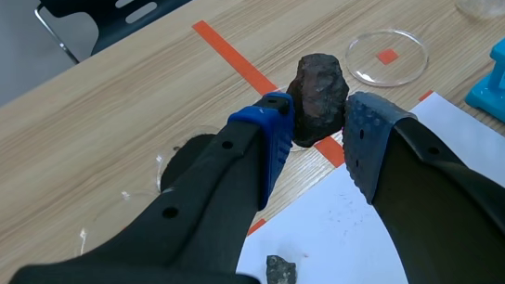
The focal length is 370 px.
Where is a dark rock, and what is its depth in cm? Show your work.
Location: (281, 275)
Edges: (266, 274), (296, 274)
Size in pixels = 296 - 266 = 30 px
Physical size ≈ 2.3 cm
Depth = focal length * physical size / size in pixels = 370 * 2.3 / 30 = 28.4 cm
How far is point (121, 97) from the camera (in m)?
0.464
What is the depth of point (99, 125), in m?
0.438
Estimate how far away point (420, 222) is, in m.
0.101
